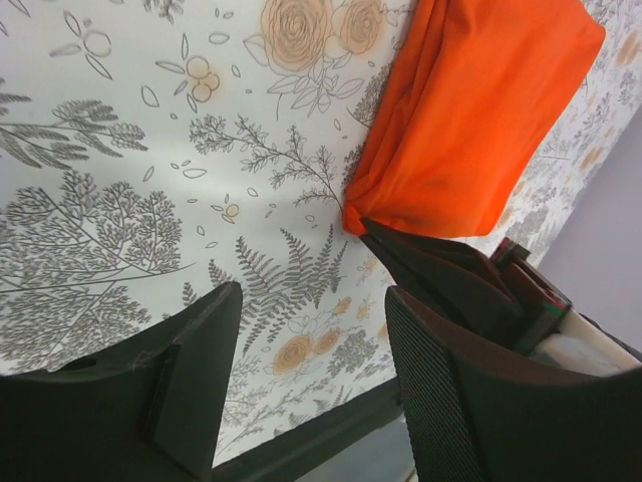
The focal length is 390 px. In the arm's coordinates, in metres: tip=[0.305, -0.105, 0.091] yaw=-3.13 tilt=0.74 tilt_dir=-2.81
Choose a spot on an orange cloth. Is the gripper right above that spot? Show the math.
Orange cloth: pixel (487, 74)
Spot straight below the gripper: (208, 208)
Offset right in the image ≈ 0.187 m
Offset up in the image ≈ 0.038 m
Image right, in the arm's axes = (cos(yaw), sin(yaw)) = (cos(-3.13), sin(-3.13)) = (-1.000, -0.012)
Image up, in the arm's axes = (-sin(yaw), cos(yaw)) = (0.012, -1.000)
Move = offset right · image right + offset up · image up = 0.187 · (-1.000, -0.012) + 0.038 · (0.012, -1.000) = (-0.187, -0.040) m
New position = tip + move = (0.305, -0.105) + (-0.187, -0.040) = (0.118, -0.145) m
Distance to move = √((-0.187)² + (-0.040)²) = 0.191 m
Lined up (within 0.02 m)? 0.191 ≥ 0.02, so no
